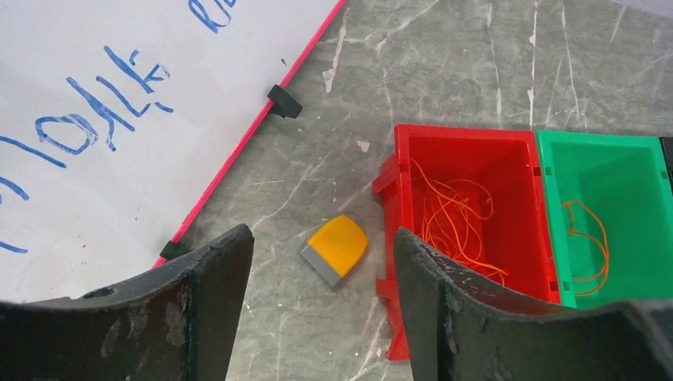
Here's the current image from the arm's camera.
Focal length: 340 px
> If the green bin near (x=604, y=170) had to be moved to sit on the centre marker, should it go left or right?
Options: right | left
left
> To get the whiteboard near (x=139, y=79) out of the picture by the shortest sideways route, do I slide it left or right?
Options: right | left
left
